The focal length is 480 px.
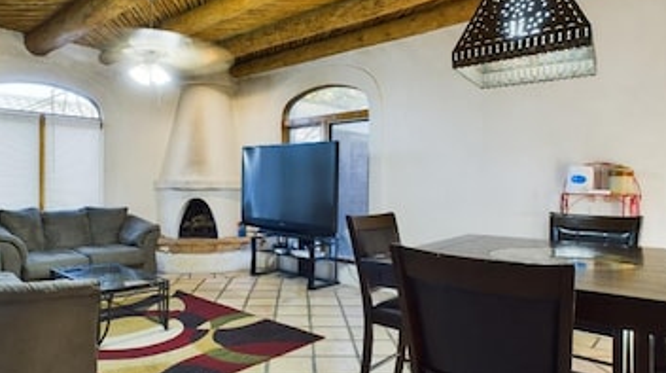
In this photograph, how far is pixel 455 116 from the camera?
14.8ft

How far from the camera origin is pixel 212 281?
542 cm

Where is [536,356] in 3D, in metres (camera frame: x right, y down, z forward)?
(0.48, 0.41, 1.13)

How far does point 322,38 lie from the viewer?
5.51 m

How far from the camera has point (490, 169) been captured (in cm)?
427

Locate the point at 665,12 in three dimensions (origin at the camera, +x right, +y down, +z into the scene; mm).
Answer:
(2238, -1156, 3582)

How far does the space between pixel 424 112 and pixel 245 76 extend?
2818 mm

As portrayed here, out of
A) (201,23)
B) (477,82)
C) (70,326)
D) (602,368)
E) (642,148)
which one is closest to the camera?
(70,326)

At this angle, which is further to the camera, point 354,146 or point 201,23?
point 354,146

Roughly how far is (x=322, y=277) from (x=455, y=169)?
2050 mm

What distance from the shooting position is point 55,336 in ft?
6.68

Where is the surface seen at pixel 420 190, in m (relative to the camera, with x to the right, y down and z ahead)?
(0.83, 0.06, 4.71)

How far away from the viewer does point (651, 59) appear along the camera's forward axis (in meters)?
3.61

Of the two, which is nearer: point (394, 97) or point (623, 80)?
point (623, 80)

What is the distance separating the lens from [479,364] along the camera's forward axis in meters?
1.20

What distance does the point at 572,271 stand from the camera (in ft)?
3.42

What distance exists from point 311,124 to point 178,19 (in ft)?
6.31

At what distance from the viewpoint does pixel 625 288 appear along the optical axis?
1524mm

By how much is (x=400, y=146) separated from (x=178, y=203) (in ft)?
9.93

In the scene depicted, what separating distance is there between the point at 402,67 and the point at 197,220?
327 centimetres

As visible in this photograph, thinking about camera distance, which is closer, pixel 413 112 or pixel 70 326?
pixel 70 326

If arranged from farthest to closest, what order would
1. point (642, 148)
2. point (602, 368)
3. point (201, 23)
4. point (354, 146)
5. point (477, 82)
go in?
point (354, 146) → point (201, 23) → point (642, 148) → point (602, 368) → point (477, 82)

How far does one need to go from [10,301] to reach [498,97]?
3831mm
